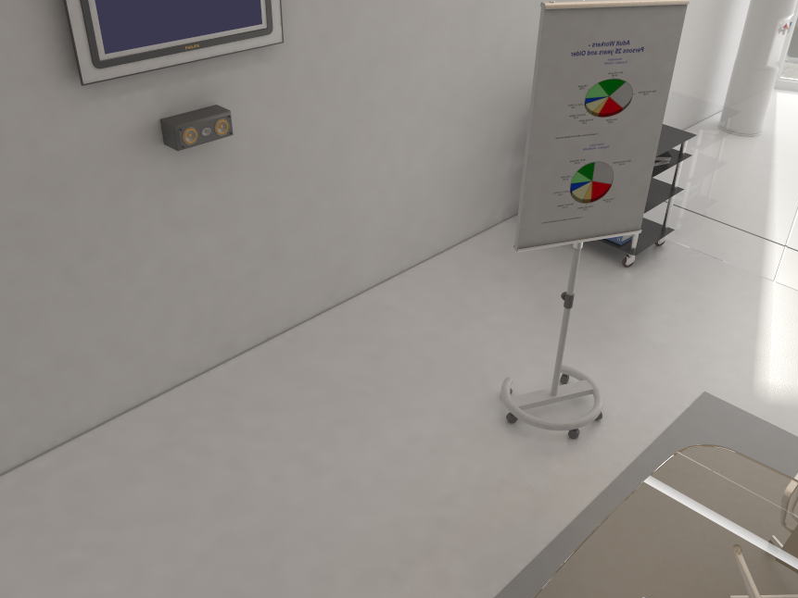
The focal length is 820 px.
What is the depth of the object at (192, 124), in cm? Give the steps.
Opposite edges: (162, 136), (231, 118)
Physical span ≈ 32.5 cm
Span in the image = √((231 - 162)² + (136 - 118)²) = 71 px
Distance = focal length × physical span / span in the image = 820 × 32.5 / 71 = 375.4 cm
